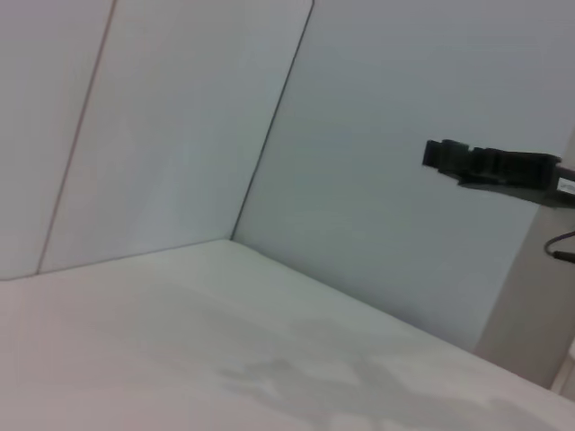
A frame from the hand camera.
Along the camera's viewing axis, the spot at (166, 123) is 60 centimetres out.
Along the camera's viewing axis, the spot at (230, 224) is 85 centimetres out.
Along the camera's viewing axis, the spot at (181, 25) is 56 centimetres out.
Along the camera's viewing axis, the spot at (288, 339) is 57 centimetres out.
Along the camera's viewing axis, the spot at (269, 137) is 84 centimetres out.
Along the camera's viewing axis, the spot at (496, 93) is 75 centimetres out.
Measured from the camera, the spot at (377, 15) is 79 centimetres away.
